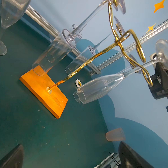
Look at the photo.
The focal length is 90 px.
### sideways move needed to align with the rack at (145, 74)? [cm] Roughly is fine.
right: 17 cm

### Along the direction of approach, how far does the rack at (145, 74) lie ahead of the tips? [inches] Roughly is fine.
6 in

